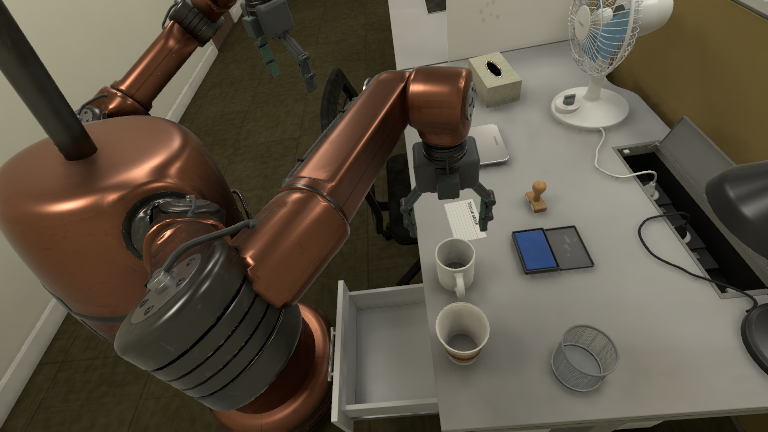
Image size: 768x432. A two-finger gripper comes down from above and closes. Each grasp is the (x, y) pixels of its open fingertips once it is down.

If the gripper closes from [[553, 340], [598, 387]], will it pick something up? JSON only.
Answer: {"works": true}

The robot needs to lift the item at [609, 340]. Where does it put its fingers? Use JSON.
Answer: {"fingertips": [[559, 336], [612, 376]]}

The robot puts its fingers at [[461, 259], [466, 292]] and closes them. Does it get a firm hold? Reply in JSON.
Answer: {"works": false, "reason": "slips"}

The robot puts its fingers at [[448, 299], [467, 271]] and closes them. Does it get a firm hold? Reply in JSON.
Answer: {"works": false, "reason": "finger_hits_object"}

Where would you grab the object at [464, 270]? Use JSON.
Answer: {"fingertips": [[436, 276], [477, 272]]}

